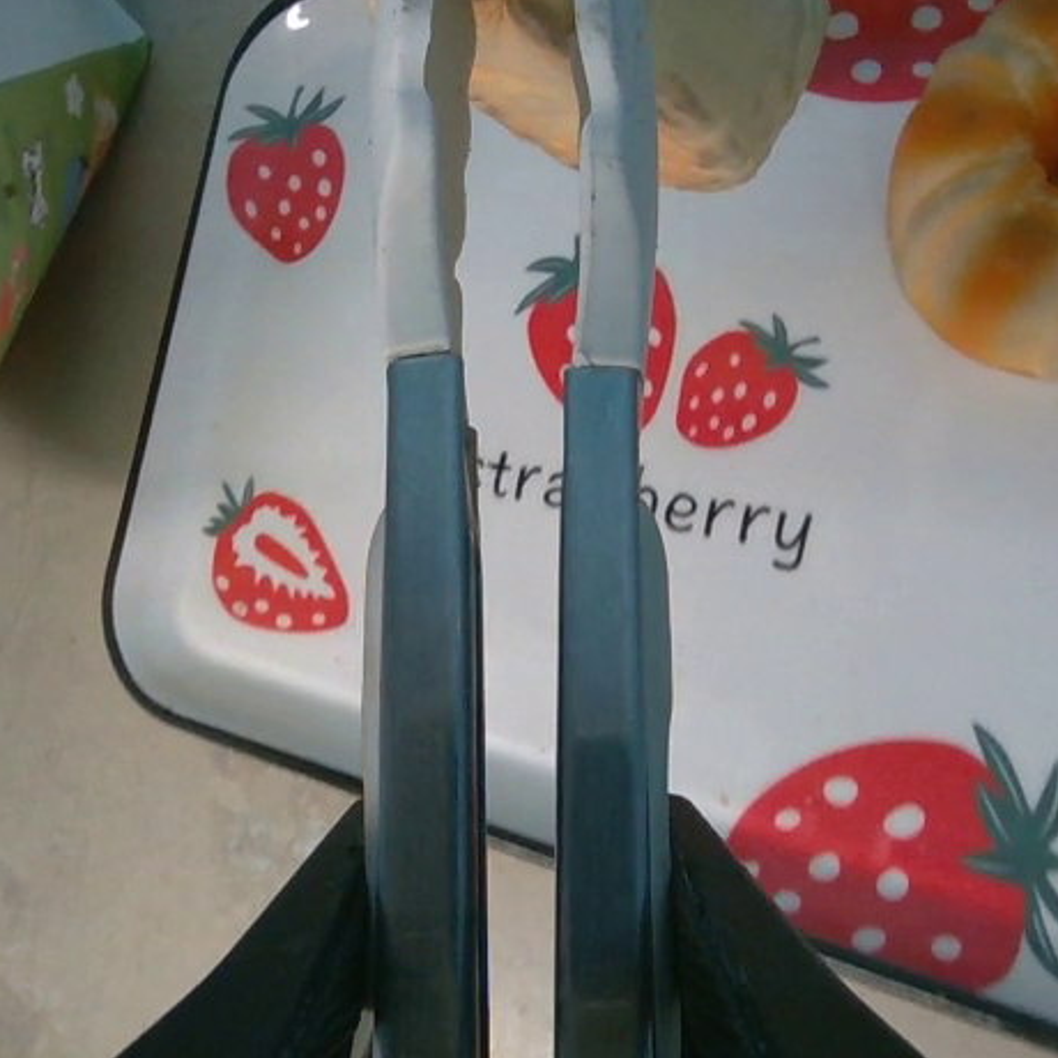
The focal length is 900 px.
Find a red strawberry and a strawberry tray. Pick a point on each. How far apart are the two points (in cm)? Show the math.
Red strawberry: pixel (286, 169), depth: about 32.4 cm
Strawberry tray: pixel (960, 576), depth: about 22.9 cm
Offset in the image plane: about 24.2 cm
Depth offset = 32.4 - 22.9 = 9.5 cm
Total distance = sqrt(offset in the image plane^2 + depth offset^2) = sqrt(24.2^2 + 9.5^2) = 26.0 cm
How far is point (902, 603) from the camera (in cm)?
23.3
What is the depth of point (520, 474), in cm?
27.9
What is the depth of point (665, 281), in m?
0.266
